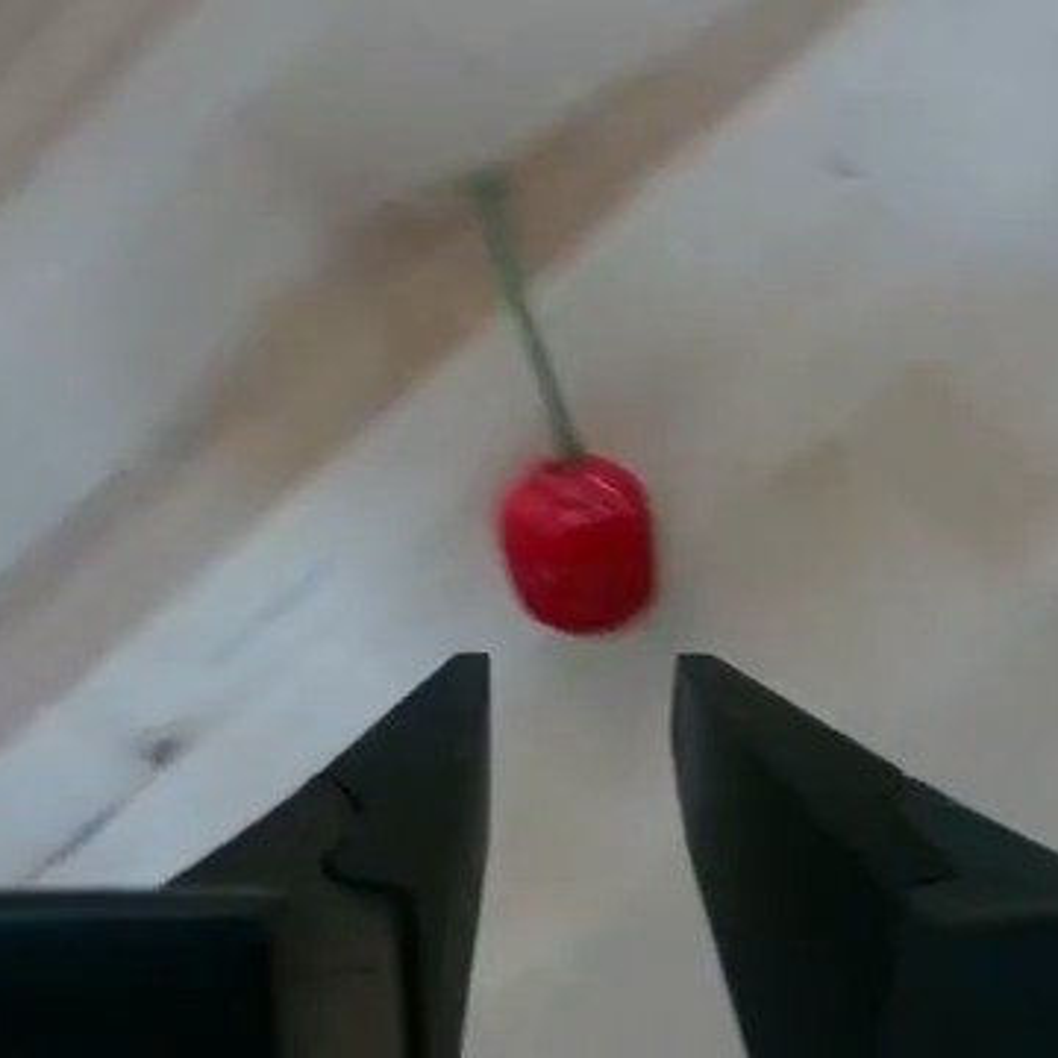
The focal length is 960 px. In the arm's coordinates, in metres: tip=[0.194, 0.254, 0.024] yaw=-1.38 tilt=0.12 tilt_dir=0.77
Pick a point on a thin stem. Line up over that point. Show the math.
Thin stem: pixel (542, 365)
Going straight down, the gripper lands at: (597, 620)
Gap right in the image ≈ -0.008 m
Gap up in the image ≈ 0.035 m
Image right, in the arm's axes = (cos(yaw), sin(yaw)) = (cos(-1.38), sin(-1.38)) = (0.190, -0.982)
Image up, in the arm's axes = (-sin(yaw), cos(yaw)) = (0.982, 0.190)
Move = gap right × image right + gap up × image up = -0.008 × (0.190, -0.982) + 0.035 × (0.982, 0.190) = (0.033, 0.015) m
New position = tip + move = (0.194, 0.254) + (0.033, 0.015) = (0.227, 0.269) m
Length of the move = √(0.033² + 0.015²) = 0.036 m
Lined up before the move (within 0.02 m)? 0.036 ≥ 0.02, so no
